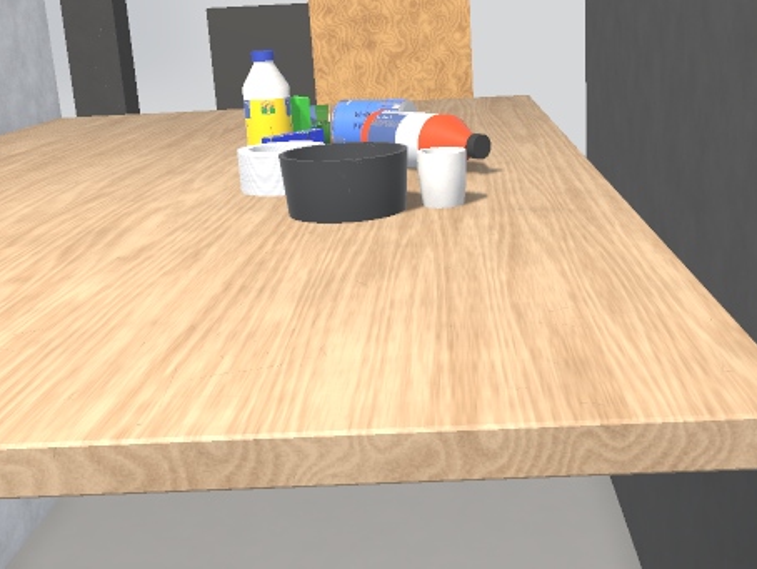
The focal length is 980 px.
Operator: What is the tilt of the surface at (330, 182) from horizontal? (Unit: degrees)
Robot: 85
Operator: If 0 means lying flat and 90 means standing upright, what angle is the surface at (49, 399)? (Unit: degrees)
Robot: 0
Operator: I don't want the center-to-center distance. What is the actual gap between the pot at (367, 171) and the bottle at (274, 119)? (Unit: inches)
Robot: 10.7
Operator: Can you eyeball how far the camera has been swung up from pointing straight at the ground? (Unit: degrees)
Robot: 74
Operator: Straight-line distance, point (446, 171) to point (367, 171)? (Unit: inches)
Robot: 3.4
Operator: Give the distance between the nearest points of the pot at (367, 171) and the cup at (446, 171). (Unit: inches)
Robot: 0.4
